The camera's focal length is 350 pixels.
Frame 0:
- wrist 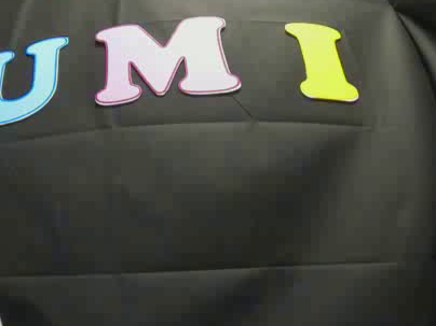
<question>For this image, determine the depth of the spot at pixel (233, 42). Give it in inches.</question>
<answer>36.3 inches</answer>
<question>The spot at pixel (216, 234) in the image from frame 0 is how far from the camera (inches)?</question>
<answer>29.5 inches</answer>
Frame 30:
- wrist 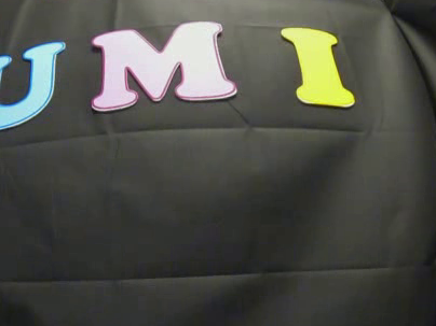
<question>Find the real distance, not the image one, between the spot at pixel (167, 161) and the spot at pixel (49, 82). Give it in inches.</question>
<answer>16.9 inches</answer>
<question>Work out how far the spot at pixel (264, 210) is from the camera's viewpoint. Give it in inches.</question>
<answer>30.7 inches</answer>
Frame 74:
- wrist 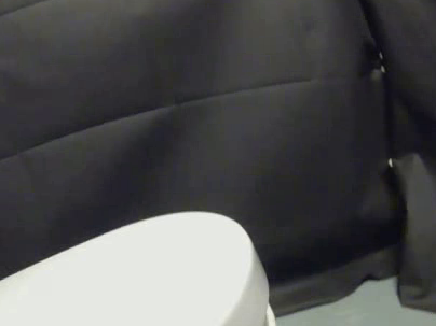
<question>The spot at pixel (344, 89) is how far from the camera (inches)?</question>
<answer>31.4 inches</answer>
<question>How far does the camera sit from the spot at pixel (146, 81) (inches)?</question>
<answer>27.7 inches</answer>
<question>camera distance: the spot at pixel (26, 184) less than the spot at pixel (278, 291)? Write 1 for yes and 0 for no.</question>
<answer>1</answer>
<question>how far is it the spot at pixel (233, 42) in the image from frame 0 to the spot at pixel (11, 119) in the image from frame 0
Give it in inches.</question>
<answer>24.5 inches</answer>
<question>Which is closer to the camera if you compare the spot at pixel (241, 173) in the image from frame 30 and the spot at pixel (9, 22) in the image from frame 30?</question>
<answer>the spot at pixel (241, 173) in the image from frame 30</answer>
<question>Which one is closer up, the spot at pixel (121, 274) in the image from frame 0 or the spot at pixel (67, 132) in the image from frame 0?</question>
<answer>the spot at pixel (121, 274) in the image from frame 0</answer>
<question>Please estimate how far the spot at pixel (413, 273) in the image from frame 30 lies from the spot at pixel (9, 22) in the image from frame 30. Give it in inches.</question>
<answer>57.5 inches</answer>
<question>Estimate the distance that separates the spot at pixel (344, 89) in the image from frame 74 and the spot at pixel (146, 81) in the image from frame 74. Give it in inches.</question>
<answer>17.5 inches</answer>
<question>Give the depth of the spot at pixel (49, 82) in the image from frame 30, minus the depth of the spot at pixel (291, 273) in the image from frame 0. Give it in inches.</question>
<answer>5.5 inches</answer>
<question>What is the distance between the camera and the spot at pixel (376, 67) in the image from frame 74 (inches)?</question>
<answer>31.9 inches</answer>
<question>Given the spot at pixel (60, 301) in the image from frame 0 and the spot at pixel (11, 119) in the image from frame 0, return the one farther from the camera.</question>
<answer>the spot at pixel (11, 119) in the image from frame 0</answer>
